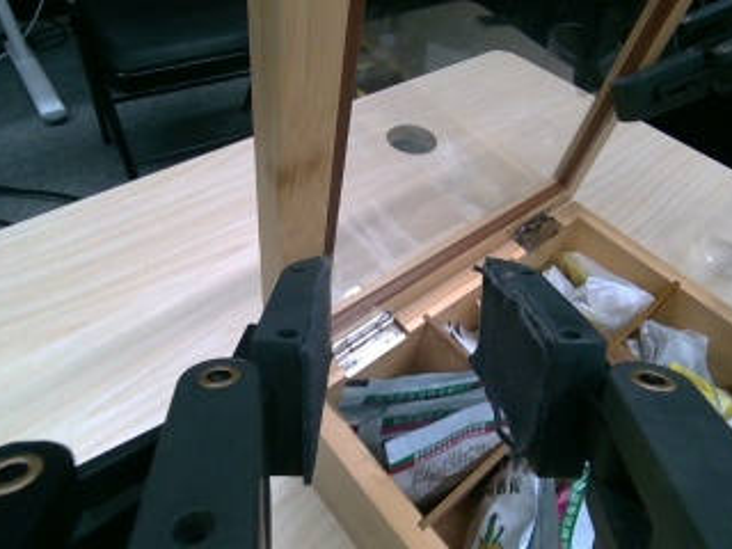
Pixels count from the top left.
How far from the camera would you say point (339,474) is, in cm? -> 21.5 centimeters
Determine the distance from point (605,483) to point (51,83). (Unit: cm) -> 193.1 centimeters
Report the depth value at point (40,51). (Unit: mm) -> 1689 millimeters
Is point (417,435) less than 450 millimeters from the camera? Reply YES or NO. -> YES
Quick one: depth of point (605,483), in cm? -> 7.0 centimeters
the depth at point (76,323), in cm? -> 31.6 centimeters
